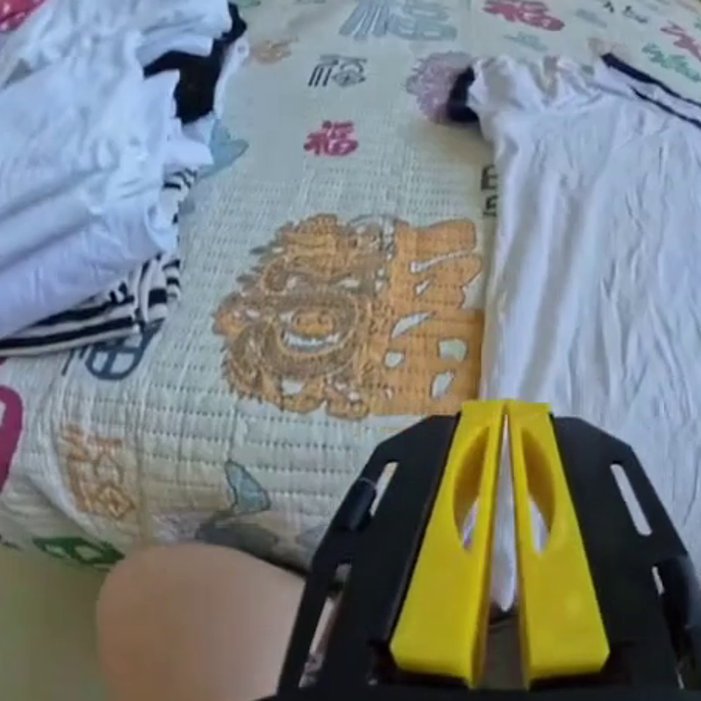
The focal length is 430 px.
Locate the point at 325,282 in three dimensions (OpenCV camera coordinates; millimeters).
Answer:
(-22, -56, 371)

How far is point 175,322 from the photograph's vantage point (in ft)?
1.184

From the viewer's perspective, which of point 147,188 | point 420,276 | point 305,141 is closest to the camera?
point 147,188

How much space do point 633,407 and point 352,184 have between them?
34.0cm

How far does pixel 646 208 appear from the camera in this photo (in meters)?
0.393

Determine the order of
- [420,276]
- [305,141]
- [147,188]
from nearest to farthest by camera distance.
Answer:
[147,188], [420,276], [305,141]

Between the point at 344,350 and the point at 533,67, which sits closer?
the point at 344,350

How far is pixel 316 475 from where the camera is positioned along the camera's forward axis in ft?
0.978

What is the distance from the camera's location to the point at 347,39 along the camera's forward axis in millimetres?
558

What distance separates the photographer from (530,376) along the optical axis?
31.6cm

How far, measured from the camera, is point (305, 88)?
50.2cm

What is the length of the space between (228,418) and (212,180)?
26.5 cm

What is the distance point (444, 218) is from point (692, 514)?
0.353 metres

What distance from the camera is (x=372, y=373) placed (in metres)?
0.329

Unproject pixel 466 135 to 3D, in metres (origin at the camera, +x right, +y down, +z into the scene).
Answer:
(0.116, -0.247, 0.453)

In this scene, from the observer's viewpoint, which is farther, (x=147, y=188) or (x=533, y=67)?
(x=533, y=67)

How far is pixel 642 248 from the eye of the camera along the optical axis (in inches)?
14.50

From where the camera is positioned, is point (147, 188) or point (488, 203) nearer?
point (147, 188)

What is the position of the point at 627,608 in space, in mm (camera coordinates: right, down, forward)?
(42, 42, 52)

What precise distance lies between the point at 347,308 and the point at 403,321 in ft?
0.150

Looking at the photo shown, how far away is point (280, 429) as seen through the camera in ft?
1.009

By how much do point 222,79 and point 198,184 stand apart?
5.73 inches

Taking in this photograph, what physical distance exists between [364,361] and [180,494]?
169 mm
